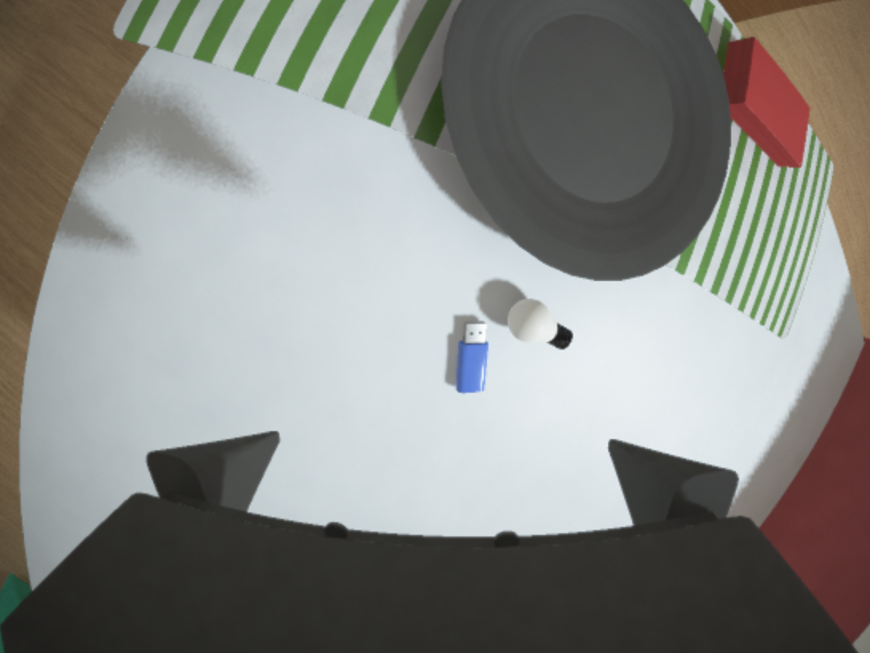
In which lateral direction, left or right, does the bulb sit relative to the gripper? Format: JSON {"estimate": "right"}
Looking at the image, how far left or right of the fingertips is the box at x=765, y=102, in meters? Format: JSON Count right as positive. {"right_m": 0.240}
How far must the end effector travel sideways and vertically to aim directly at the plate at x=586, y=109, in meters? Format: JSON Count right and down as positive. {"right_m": 0.078, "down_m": -0.137}
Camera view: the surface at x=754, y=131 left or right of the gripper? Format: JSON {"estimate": "right"}
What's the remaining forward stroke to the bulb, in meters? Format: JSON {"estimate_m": 0.104}
